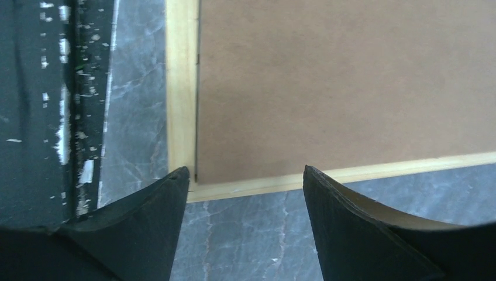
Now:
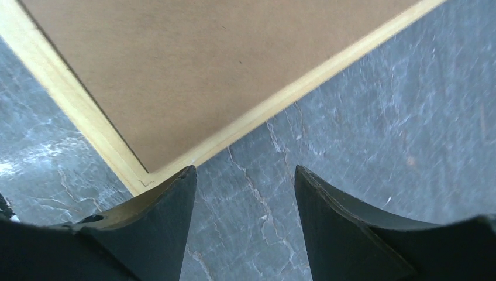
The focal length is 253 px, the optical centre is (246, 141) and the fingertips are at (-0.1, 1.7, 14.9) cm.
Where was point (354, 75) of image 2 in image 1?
[406, 178]
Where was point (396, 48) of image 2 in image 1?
[445, 173]
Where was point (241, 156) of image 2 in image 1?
[291, 202]
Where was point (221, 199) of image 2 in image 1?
[254, 229]
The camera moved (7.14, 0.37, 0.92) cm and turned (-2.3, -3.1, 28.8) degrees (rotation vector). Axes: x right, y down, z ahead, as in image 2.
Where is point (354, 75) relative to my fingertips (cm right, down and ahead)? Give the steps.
In image 1: (406, 178)
Lens distortion: small
With the camera's turn undone = (406, 178) rotated by (2.3, 3.1, -28.8) degrees = (421, 81)
Parallax in x = 421 − 354 = 67 px
Pixels from centre = 421 − 246 = 175 px
Depth = (focal length × move right − pixels from centre × move ahead) / parallax = (253 × 7.14 − 175 × 0.92) / 67 = (1806.42 − 161) / 67 = 1645.42 / 67 = 24.6 cm
Right of the camera = (x − centre x) × depth / focal length = (354 − 246) × 24.6 / 253 = 10.5 cm
Down from the camera = (y − centre y) × depth / focal length = (75 − 141) × 24.6 / 253 = -6.4 cm
Offset = (right, down, depth) − fingertips = (10.5, -6.4, 24.6) − (-0.1, 1.7, 14.9) = (10.6, -8.1, 9.7) cm
Between the fingers? no
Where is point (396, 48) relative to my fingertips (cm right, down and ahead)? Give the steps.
In image 1: (445, 173)
Lens distortion: small
With the camera's turn undone = (445, 173) rotated by (2.3, 3.1, -28.8) degrees = (456, 56)
Parallax in x = 456 − 396 = 60 px
Pixels from centre = 456 − 246 = 210 px
Depth = (focal length × move right − pixels from centre × move ahead) / parallax = (253 × 7.14 − 210 × 0.92) / 60 = (1806.42 − 193.2) / 60 = 1613.22 / 60 = 26.9 cm
Right of the camera = (x − centre x) × depth / focal length = (396 − 246) × 26.9 / 253 = 15.9 cm
Down from the camera = (y − centre y) × depth / focal length = (48 − 141) × 26.9 / 253 = -9.9 cm
Offset = (right, down, depth) − fingertips = (15.9, -9.9, 26.9) − (-0.1, 1.7, 14.9) = (16.0, -11.6, 12.0) cm
Between the fingers? no
